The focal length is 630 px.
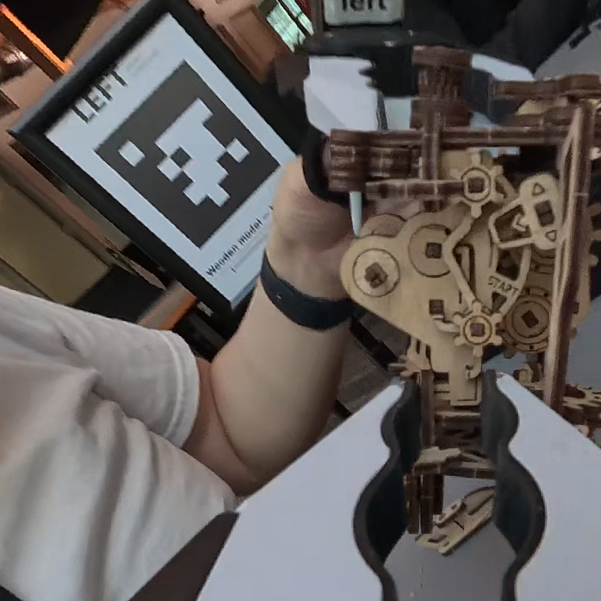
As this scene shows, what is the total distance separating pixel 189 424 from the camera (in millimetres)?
442

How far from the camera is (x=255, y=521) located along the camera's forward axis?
0.092 metres

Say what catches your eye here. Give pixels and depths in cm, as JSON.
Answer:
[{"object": "wooden model", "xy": [480, 255], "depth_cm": 13.3}]

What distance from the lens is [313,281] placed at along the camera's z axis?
1.243 ft

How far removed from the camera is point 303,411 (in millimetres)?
433

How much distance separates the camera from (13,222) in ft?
19.155

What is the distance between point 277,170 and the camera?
2.957ft

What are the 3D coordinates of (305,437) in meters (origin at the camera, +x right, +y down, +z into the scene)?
(0.005, 0.099, 0.446)

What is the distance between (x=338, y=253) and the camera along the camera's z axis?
36.1 cm

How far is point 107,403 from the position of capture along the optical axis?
1.332 feet
